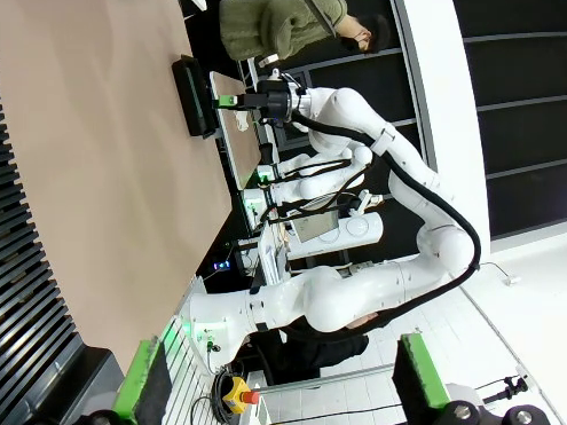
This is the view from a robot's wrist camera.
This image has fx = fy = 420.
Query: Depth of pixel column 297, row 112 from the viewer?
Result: Close to 97.1 centimetres.
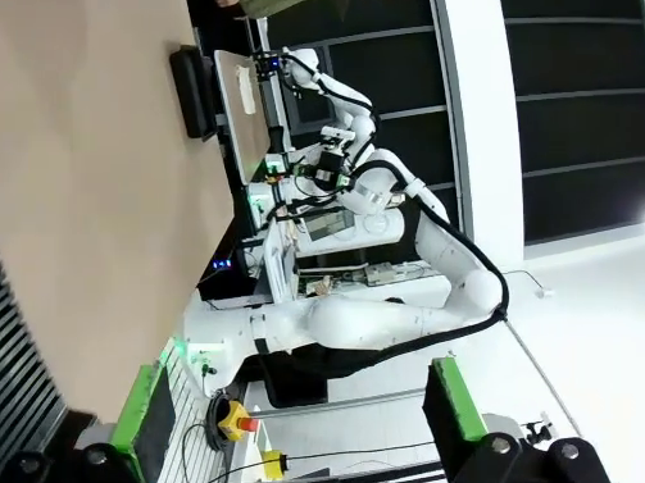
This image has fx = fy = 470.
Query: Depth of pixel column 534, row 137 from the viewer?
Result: Close to 475.1 centimetres.
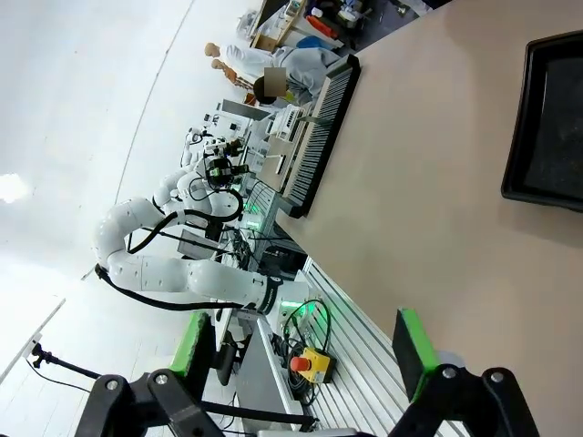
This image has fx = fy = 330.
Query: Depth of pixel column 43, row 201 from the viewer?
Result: Close to 433.7 centimetres.
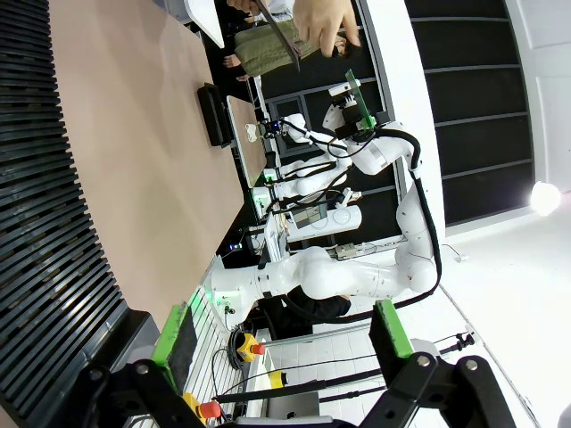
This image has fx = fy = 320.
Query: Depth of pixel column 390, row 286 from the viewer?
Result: Close to 94.2 centimetres.
